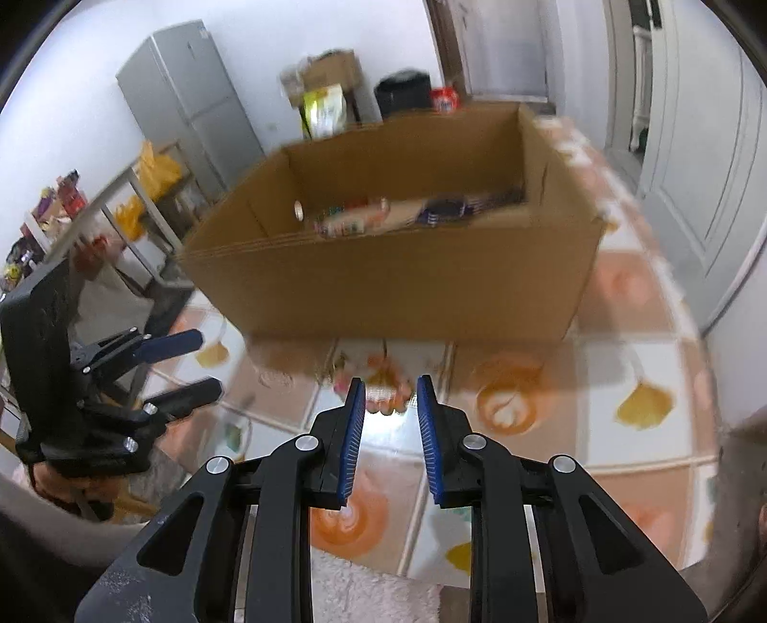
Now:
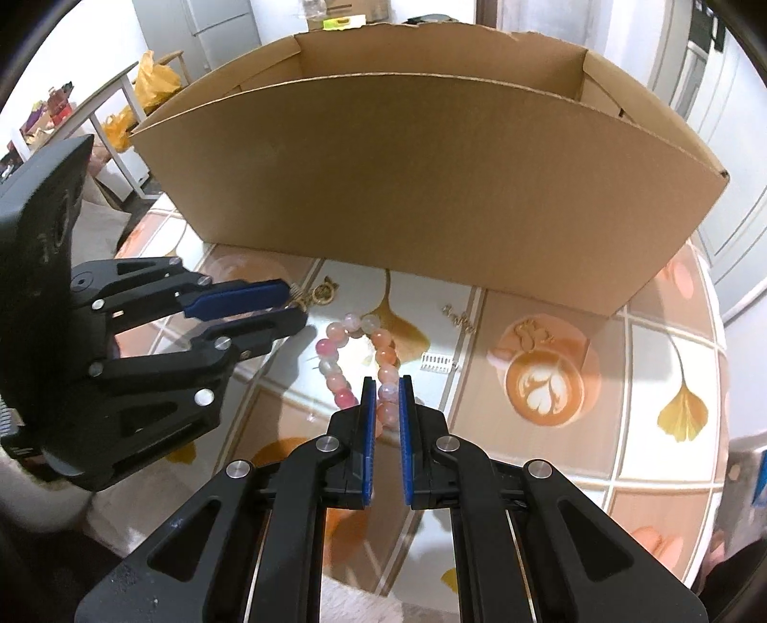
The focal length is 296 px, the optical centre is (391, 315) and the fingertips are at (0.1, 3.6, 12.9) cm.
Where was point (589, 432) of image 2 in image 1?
[552, 434]
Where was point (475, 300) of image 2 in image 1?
[449, 352]
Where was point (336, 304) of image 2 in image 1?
[348, 370]
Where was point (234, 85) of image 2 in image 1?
[244, 202]
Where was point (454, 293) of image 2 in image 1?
[433, 350]
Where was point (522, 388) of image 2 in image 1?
[489, 410]
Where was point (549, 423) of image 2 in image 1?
[514, 432]
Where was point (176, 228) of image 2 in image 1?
[216, 323]
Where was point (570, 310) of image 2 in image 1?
[526, 343]
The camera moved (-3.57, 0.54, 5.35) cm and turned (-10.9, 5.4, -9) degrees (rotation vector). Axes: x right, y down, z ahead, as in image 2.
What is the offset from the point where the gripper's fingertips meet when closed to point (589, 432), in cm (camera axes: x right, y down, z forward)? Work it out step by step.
Same point in image 1: (552, 434)
Lens distortion: too large to triangulate
Estimated depth ≈ 11.2 cm
Right of the camera ≈ 9.7 cm
Down from the camera ≈ 5.7 cm
From the fingertips = (right, down, depth) - fingertips = (9.7, 5.7, 11.2) - (0.1, 3.6, 12.9) = (9.6, 2.1, -1.7) cm
Between the fingers? no
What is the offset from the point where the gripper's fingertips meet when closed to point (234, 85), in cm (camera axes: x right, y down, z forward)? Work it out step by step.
Same point in image 1: (244, 202)
Lens distortion: too large to triangulate
Estimated depth ≈ 14.1 cm
Right of the camera ≈ -11.3 cm
Down from the camera ≈ -16.6 cm
From the fingertips = (right, down, depth) - fingertips = (-11.3, -16.6, 14.1) - (0.1, 3.6, 12.9) = (-11.4, -20.2, 1.2) cm
Between the fingers? no
